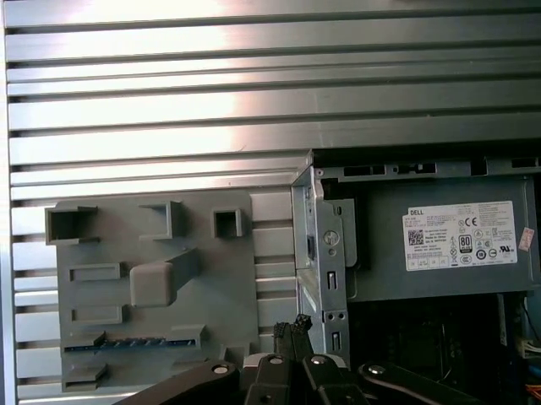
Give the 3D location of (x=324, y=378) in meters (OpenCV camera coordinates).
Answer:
(0.017, 0.053, 0.102)

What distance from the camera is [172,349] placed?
1.200 ft

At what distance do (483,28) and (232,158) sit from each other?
336 mm

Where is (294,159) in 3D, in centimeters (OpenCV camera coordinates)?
(2.9, -5.5, 38.4)

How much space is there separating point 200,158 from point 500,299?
1.166 feet

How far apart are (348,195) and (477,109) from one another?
0.28 m

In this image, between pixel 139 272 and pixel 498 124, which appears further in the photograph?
pixel 498 124

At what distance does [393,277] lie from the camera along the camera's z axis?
22.3 cm

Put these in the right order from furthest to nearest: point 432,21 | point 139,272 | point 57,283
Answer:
1. point 432,21
2. point 57,283
3. point 139,272

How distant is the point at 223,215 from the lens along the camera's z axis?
1.142ft

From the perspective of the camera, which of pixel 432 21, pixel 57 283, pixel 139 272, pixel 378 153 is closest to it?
pixel 378 153

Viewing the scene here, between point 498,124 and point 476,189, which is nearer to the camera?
point 476,189

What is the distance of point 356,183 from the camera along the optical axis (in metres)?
0.22

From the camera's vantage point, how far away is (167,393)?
0.09m

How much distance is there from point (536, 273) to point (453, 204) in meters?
0.07

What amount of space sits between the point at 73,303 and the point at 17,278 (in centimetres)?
7.5

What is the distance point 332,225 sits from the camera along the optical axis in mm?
210

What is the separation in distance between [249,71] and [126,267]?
263 mm

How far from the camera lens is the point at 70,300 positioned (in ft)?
1.20

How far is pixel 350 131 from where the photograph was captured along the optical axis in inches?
15.21

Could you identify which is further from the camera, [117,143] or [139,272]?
[117,143]

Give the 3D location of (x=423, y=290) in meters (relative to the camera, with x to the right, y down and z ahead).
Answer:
(0.104, 0.056, 0.224)

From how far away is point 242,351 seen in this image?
364 millimetres
